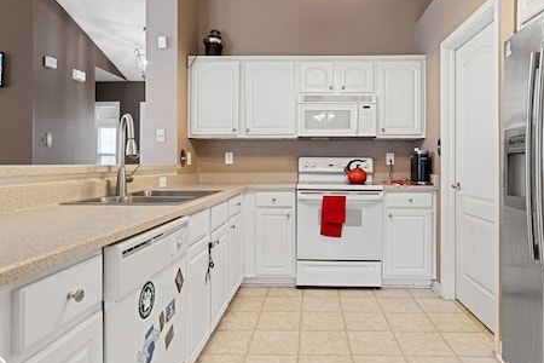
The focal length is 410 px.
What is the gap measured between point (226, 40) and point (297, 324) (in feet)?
9.18

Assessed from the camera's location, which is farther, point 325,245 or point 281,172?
point 281,172

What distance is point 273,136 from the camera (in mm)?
3833

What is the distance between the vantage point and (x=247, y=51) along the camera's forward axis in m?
4.10

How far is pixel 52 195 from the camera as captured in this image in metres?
1.90

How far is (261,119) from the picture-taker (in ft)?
12.5

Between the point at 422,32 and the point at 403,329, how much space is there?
2.66m

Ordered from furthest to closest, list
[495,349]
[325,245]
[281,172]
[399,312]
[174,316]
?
[281,172], [325,245], [399,312], [495,349], [174,316]

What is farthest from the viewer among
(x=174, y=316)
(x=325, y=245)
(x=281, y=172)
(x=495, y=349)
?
(x=281, y=172)

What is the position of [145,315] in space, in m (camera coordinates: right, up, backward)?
(-0.43, -0.45, -1.48)

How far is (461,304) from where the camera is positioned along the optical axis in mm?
3036

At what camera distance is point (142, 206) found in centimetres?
190

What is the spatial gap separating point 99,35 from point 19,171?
544cm

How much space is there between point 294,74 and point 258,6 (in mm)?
914

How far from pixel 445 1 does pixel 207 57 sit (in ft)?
6.93

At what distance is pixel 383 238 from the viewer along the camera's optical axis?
11.3ft

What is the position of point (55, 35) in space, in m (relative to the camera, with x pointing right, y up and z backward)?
(-2.74, 1.87, -5.36)

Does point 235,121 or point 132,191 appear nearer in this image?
point 132,191

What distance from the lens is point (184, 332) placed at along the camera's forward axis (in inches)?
75.7

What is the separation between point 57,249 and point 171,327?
2.82 feet

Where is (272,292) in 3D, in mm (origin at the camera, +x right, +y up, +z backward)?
(15, -911, -3473)

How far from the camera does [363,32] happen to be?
13.1ft

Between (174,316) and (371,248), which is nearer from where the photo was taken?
(174,316)
